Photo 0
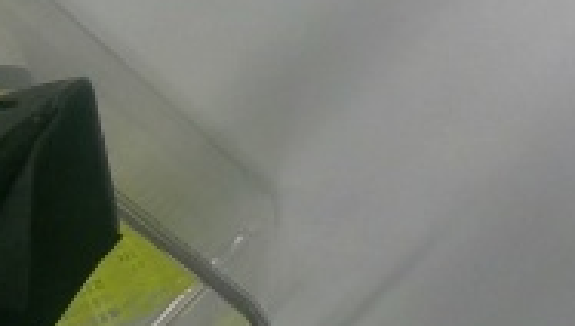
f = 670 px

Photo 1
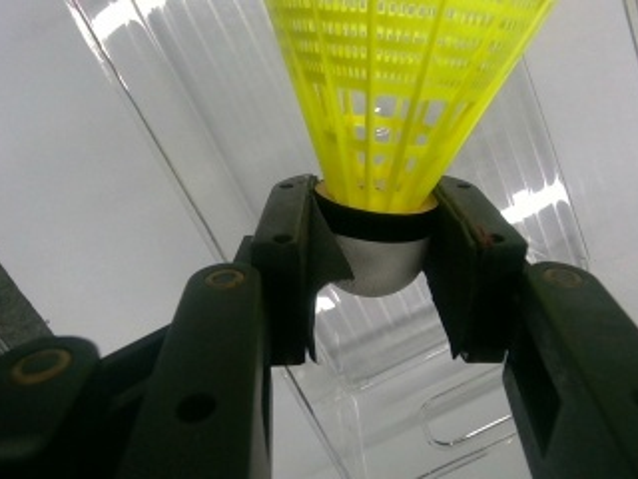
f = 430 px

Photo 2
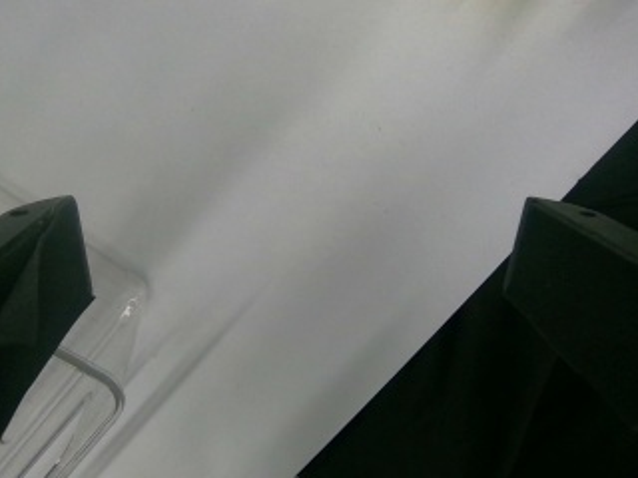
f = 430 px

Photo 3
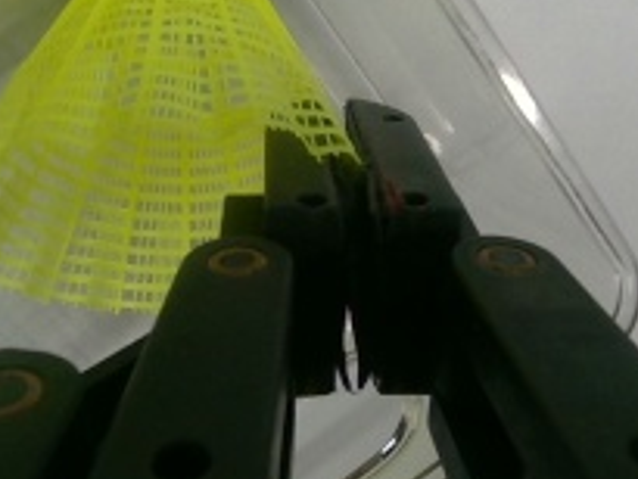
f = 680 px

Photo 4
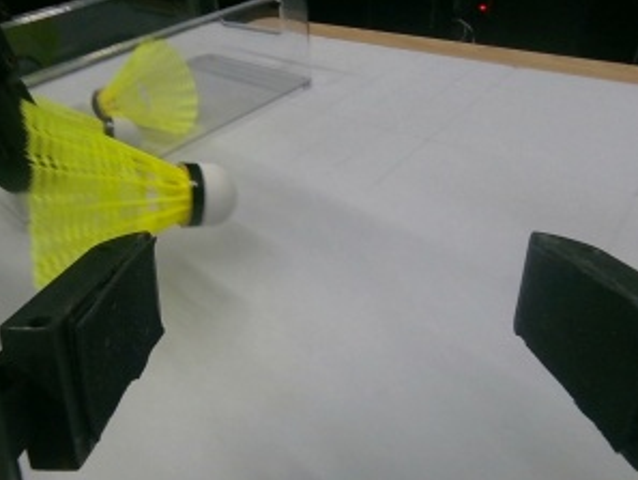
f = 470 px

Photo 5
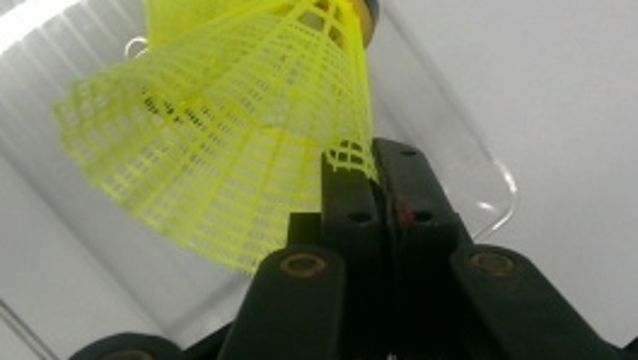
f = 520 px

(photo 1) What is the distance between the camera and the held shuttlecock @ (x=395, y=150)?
About 0.087 m from the camera.

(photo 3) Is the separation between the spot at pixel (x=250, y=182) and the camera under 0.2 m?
Yes

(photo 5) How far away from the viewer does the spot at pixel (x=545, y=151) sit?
Its depth is about 0.253 m.

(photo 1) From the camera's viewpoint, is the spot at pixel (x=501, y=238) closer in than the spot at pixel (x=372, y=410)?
Yes

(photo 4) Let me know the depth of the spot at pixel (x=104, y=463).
The depth is 0.151 m.

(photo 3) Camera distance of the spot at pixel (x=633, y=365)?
Around 0.064 m.

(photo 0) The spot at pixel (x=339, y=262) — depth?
That's 0.198 m.

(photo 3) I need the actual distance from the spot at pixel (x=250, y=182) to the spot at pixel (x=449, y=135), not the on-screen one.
Somewhere around 0.062 m.

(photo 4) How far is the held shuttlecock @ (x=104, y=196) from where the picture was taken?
It's about 0.167 m away.

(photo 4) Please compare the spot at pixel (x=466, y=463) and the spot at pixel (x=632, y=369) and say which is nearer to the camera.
The spot at pixel (x=632, y=369) is in front.

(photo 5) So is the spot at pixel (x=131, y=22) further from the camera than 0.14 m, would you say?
Yes

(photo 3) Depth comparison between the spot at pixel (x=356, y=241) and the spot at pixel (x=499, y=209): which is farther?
That's the spot at pixel (x=499, y=209).

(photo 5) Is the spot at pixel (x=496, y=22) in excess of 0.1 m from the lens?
Yes

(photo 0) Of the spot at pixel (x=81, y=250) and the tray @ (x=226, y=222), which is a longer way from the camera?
I'd go with the tray @ (x=226, y=222).

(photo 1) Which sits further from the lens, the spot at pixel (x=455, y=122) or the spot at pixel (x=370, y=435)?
The spot at pixel (x=370, y=435) is the more distant one.

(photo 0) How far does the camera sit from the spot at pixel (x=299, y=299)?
Around 0.201 m.

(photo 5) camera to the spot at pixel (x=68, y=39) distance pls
Depth: 0.227 m.

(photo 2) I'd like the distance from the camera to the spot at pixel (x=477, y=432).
Depth: 0.308 m.

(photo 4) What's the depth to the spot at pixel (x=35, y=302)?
0.069 m or so.

